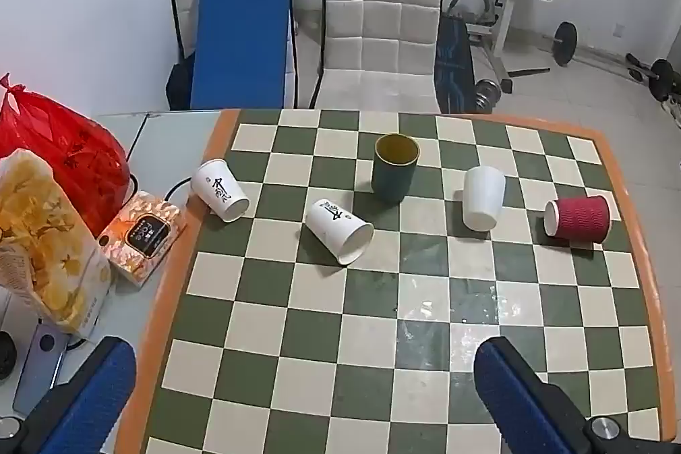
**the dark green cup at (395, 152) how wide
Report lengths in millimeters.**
about 65 millimeters

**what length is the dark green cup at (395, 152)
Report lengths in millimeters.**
about 118 millimeters

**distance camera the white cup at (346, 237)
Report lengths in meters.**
about 0.58 meters

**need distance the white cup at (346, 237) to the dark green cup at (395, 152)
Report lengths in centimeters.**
about 17 centimeters

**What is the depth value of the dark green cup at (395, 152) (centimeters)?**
about 65 centimeters

